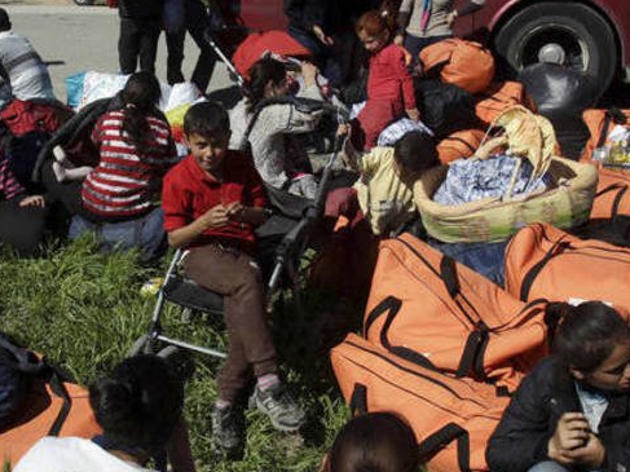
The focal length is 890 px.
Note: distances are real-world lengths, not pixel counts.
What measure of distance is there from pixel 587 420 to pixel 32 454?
5.74 ft

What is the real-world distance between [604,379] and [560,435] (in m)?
0.23

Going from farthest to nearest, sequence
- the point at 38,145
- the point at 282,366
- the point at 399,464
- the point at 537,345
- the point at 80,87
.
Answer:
1. the point at 80,87
2. the point at 38,145
3. the point at 282,366
4. the point at 537,345
5. the point at 399,464

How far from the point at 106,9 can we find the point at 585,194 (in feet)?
51.4

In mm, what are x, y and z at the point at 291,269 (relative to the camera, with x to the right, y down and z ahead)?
(-110, 154, 4150)

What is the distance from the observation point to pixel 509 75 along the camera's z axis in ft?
25.9

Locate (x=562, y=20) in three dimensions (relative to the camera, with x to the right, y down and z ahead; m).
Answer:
(2.15, -1.88, 7.77)

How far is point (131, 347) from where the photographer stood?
4238 mm

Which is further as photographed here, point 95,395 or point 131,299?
point 131,299

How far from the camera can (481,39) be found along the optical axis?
792 cm

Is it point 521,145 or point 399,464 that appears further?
point 521,145

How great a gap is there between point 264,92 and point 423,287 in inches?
69.6

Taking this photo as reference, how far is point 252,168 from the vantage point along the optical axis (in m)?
3.95

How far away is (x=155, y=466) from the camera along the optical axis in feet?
9.85

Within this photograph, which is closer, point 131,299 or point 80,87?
point 131,299

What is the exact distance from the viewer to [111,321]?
448 centimetres

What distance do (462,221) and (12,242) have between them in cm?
252

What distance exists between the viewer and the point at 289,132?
4867 mm

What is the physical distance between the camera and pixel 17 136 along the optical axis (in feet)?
19.5

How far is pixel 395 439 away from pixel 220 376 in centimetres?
168

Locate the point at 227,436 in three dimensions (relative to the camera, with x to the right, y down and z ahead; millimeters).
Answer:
(-363, 820, 3705)

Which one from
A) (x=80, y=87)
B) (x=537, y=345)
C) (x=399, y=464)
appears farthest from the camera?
(x=80, y=87)

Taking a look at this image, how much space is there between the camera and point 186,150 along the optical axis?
612cm
